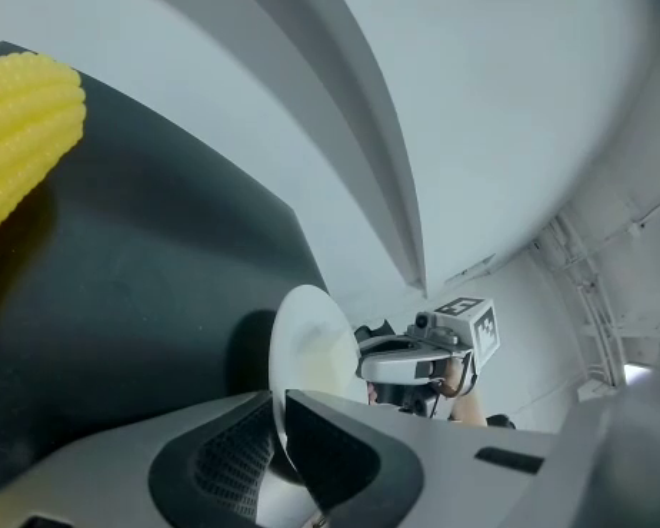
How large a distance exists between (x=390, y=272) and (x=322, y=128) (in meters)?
1.28

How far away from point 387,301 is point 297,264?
2.19m

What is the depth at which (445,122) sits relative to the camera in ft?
1.23

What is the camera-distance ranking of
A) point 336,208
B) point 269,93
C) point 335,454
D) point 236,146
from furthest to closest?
1. point 336,208
2. point 236,146
3. point 269,93
4. point 335,454

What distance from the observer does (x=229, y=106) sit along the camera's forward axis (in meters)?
0.34

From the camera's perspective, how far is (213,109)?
33.2 cm

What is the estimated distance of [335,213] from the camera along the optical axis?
0.79m

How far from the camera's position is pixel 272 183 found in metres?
0.56

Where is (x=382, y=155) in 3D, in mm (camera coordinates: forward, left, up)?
(567, -146, 289)

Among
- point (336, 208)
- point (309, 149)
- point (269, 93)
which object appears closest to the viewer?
point (269, 93)

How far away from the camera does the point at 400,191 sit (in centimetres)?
70.0

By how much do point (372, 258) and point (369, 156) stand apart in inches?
28.73

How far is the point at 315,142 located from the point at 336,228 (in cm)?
40.8

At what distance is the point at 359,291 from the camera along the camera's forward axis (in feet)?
5.69

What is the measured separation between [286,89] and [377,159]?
0.32m

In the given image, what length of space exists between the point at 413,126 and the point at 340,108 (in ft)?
0.57

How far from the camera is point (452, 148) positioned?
44.7 centimetres

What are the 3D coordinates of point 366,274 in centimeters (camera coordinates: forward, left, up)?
(146.7, -24.3, -6.5)

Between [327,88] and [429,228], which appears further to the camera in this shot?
[429,228]

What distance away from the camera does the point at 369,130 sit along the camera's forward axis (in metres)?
0.49

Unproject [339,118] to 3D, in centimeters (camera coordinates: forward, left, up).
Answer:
(46.6, -3.4, 33.6)

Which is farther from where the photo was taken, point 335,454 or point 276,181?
point 276,181
